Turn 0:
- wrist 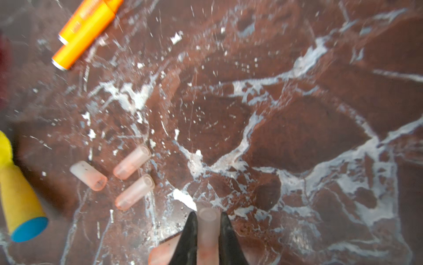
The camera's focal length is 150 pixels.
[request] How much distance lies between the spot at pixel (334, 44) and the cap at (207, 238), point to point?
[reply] 6.7 inches
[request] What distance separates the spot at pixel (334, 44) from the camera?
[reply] 4.9 inches
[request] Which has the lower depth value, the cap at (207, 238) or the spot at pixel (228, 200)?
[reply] the cap at (207, 238)
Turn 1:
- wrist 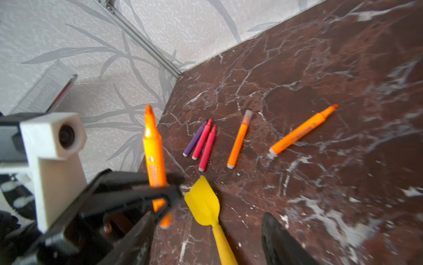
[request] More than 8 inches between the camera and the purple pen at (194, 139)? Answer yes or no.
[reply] yes
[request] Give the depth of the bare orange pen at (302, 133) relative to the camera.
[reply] 10.0 inches
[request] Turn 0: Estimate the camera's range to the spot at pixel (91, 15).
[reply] 7.5 inches
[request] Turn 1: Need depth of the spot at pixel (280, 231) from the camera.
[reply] 2.9 inches
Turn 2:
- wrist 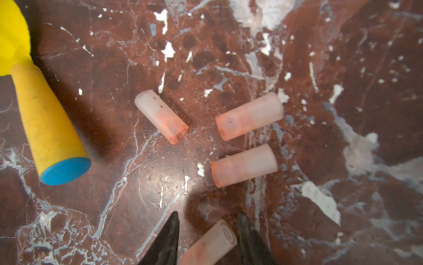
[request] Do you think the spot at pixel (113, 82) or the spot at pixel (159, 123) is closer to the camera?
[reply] the spot at pixel (159, 123)
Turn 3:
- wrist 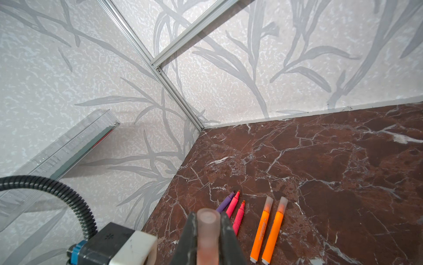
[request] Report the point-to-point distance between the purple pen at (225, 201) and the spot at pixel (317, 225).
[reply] 8.5 inches
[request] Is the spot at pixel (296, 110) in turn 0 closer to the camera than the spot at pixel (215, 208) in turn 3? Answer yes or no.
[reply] yes
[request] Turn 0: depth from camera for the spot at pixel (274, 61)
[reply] 5.3 inches
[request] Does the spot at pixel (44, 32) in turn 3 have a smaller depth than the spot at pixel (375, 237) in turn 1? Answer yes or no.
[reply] no
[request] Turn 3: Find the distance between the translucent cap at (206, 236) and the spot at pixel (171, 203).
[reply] 22.2 inches
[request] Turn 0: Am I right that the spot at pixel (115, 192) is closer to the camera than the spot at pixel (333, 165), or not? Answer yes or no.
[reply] no
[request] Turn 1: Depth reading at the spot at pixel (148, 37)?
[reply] 26.7 inches
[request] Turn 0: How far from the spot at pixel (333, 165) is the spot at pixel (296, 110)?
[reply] 1.9 inches
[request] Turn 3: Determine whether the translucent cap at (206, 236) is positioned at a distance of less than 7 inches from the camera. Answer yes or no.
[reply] yes
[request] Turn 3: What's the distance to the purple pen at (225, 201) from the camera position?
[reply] 17.0 inches
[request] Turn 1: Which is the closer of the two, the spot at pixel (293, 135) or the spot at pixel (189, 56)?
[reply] the spot at pixel (293, 135)
